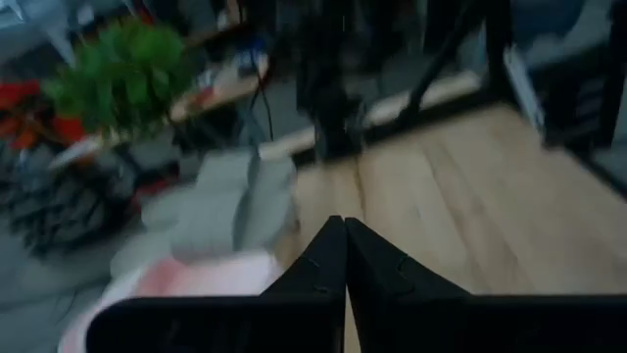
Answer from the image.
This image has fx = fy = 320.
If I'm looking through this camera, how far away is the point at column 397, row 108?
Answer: 862 millimeters.
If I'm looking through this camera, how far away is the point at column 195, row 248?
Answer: 357 millimeters.
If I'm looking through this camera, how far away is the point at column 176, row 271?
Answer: 354 millimeters.
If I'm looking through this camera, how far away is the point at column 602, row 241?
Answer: 386 millimeters.
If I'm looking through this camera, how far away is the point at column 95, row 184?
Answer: 2946 millimeters.
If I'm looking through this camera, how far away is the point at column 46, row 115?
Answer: 2854 millimeters.
